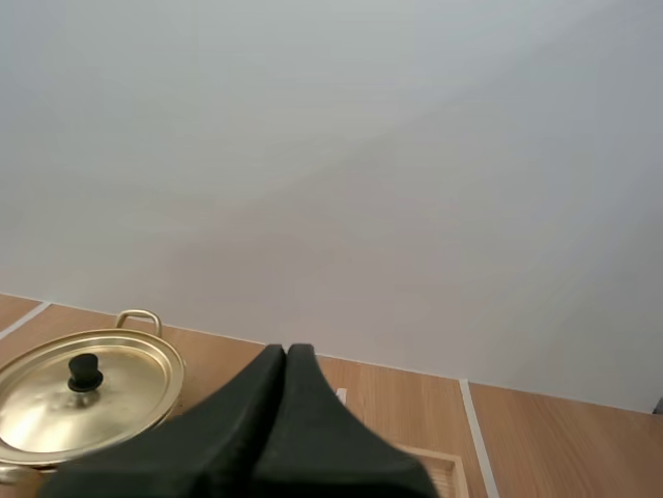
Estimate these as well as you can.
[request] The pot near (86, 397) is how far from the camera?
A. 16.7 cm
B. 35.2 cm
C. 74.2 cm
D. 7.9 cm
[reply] B.
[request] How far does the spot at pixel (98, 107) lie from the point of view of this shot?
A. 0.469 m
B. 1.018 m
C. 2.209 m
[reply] A.
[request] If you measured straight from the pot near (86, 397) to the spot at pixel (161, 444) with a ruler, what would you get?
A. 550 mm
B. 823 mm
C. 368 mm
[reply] C.
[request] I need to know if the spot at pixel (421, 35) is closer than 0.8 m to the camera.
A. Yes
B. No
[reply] A.
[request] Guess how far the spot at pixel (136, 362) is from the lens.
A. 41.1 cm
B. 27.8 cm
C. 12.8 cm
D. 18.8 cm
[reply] A.
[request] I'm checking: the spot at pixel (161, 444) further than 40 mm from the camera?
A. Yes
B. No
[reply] A.
